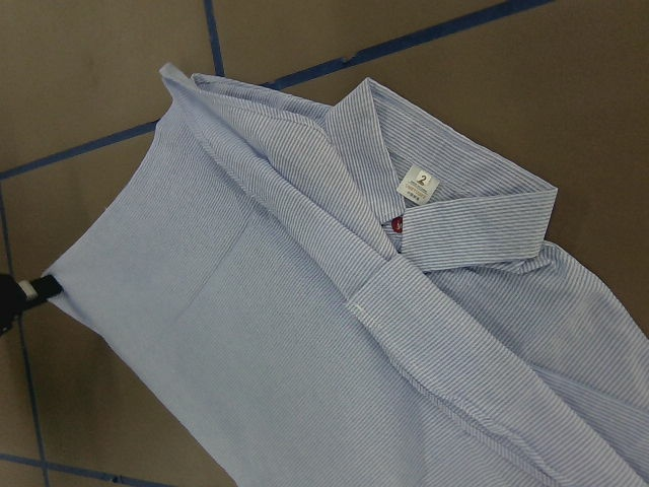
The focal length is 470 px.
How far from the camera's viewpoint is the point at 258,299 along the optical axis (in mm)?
419

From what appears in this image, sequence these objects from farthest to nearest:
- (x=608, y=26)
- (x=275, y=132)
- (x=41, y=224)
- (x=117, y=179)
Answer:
(x=41, y=224) > (x=117, y=179) > (x=275, y=132) > (x=608, y=26)

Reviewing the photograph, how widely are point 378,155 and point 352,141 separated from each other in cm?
2.4

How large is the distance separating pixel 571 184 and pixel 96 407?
22.18 inches

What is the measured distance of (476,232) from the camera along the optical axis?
1.077 feet

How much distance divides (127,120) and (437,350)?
1.294 ft

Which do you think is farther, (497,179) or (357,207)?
(357,207)

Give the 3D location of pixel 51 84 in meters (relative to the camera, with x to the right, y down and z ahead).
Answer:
(-0.326, -0.187, 0.555)

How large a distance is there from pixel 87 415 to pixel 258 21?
0.50m

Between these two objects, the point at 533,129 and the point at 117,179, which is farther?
the point at 117,179

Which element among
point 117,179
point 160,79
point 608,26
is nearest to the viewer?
point 608,26

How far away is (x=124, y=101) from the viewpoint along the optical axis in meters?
0.50

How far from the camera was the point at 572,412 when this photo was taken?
0.973 feet

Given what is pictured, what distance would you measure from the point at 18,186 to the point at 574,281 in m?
0.64

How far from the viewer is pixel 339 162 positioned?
1.191 ft

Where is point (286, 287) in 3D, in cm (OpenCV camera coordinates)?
(-3.4, 3.9, 40.6)

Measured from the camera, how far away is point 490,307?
1.099ft

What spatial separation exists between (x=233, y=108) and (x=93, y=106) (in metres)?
0.22

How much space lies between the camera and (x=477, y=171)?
33.1 centimetres

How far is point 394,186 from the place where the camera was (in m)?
0.35

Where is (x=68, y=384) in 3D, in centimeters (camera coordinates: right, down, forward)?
(-32.5, 17.9, 59.2)

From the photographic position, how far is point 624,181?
30.1 centimetres

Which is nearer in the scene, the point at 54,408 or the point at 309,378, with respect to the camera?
the point at 309,378
